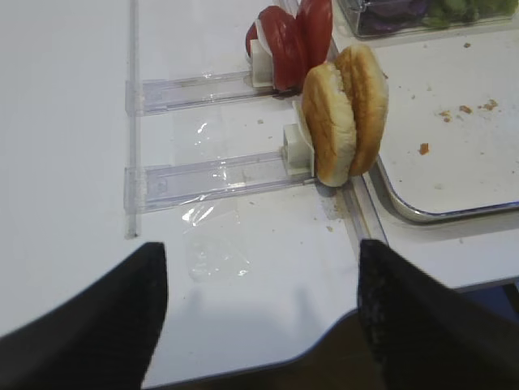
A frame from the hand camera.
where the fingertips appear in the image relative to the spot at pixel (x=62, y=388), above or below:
Above.
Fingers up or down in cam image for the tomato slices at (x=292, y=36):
Up.
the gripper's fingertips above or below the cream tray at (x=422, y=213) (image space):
Below.
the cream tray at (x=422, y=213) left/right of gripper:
Right.
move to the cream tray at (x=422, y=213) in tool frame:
Right: 0.118 metres / down: 0.060 metres / forward: 0.156 metres.
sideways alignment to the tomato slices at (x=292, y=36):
Right: 0.029 metres.
